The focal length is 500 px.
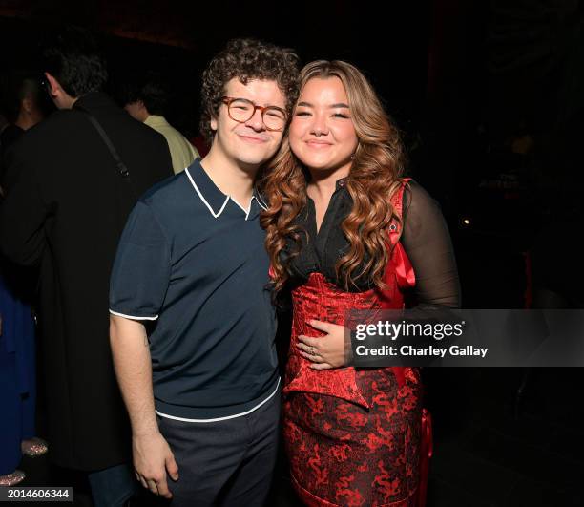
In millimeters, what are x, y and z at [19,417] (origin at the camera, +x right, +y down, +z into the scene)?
(-1339, 807, 2434)

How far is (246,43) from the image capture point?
154 cm

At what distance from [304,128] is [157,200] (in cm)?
58

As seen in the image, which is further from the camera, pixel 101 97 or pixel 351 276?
pixel 101 97

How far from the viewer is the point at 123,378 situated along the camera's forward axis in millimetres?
1396

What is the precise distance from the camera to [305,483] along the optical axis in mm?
1759

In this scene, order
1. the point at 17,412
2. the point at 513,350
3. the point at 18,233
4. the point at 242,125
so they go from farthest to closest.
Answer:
the point at 513,350 → the point at 17,412 → the point at 18,233 → the point at 242,125

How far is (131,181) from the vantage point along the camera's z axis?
2.06 meters

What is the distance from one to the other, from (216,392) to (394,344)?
620 mm

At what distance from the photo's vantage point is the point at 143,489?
1658 mm

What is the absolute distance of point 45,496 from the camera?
2.51 meters

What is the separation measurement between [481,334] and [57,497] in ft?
11.7

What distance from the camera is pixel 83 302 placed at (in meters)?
1.99

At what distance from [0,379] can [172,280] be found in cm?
145

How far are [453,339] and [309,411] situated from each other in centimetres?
57

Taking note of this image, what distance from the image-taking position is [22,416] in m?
2.62

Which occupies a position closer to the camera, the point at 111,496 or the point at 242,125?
the point at 242,125

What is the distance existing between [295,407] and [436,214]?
0.84 meters

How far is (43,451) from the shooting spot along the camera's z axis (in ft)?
9.14

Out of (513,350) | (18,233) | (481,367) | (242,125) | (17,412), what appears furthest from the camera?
(481,367)

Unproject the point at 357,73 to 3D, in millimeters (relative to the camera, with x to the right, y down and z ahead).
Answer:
(222, -613, 1684)

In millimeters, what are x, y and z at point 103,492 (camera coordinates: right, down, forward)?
(-818, 1035, 2148)

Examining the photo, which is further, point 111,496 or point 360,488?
point 111,496
